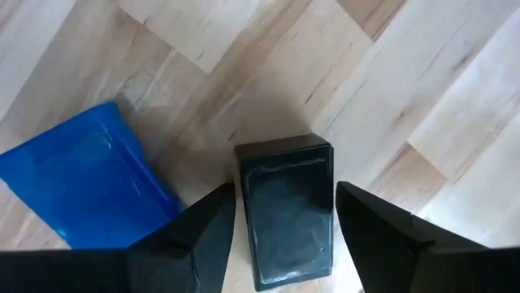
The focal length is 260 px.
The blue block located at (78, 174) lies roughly 7.4 cm from the fingertips.
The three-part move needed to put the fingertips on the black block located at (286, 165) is 0.3 cm left, 1.7 cm up and 1.1 cm back.
